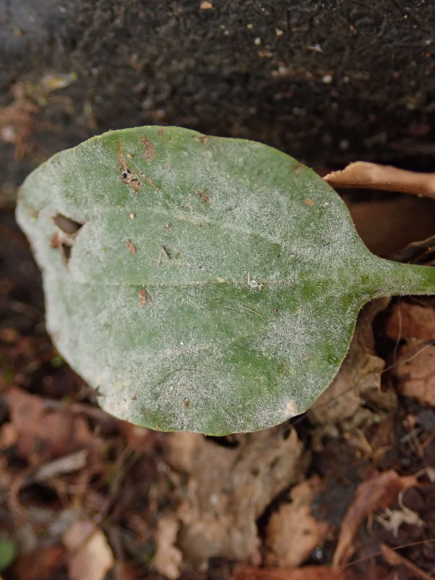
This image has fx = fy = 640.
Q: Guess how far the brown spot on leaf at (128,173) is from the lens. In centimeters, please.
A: 13.9 centimeters
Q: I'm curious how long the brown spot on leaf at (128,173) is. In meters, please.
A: 0.011 meters
